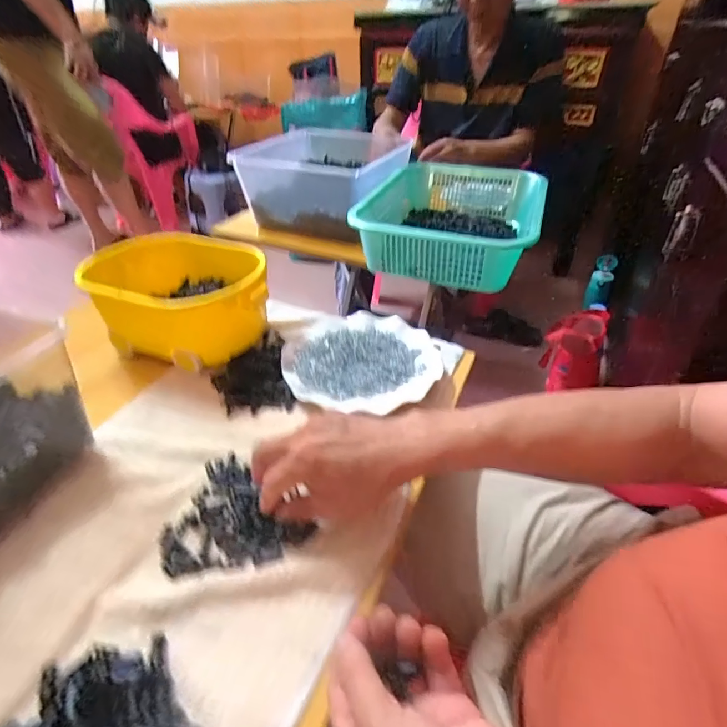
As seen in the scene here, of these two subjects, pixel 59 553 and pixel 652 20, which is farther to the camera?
pixel 652 20

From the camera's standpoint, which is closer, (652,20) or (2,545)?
(2,545)

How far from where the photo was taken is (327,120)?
1.646m

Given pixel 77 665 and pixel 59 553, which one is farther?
pixel 59 553

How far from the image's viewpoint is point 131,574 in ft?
1.104

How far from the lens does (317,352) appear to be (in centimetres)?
52.7

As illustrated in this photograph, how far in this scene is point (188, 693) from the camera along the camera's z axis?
0.275m

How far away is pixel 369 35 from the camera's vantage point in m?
1.712

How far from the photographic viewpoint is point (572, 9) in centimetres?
130.0

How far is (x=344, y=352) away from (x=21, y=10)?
5.604ft

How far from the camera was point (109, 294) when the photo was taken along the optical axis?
1.594 feet

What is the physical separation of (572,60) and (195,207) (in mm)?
1701

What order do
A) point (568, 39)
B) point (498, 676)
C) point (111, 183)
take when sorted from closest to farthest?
point (498, 676) < point (568, 39) < point (111, 183)

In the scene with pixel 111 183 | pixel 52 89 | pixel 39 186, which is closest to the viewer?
pixel 52 89

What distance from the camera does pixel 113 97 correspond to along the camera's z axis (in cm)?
169.1

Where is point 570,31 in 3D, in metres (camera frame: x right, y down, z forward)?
(0.661, -1.060, 1.380)

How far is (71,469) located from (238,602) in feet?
0.701

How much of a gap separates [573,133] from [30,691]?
6.524 ft

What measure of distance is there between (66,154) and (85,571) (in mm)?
1990

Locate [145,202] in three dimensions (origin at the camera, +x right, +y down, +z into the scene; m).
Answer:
(-1.044, -0.770, 2.073)

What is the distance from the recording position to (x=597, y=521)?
1.374ft

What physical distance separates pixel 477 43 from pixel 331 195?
2.478ft

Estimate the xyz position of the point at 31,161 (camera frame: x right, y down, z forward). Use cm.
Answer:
(-164.5, -100.1, 214.5)
